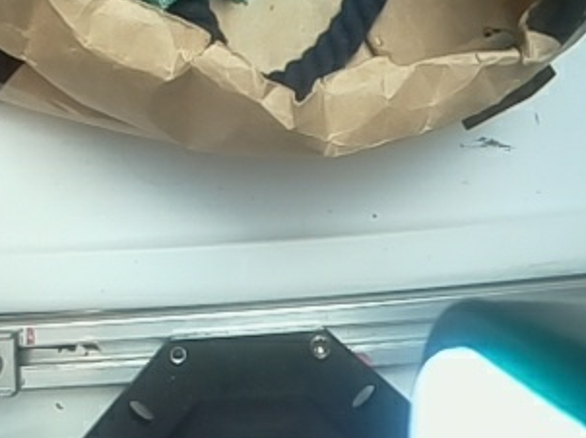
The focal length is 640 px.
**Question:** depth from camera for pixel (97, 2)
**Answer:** Looks like 6.7 in.

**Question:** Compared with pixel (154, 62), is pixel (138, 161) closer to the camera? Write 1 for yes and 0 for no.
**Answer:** 0

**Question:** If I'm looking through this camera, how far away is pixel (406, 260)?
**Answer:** 11.9 in.

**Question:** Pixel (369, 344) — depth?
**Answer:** I'd say 12.1 in.

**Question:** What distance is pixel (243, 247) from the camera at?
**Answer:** Somewhere near 11.3 in.

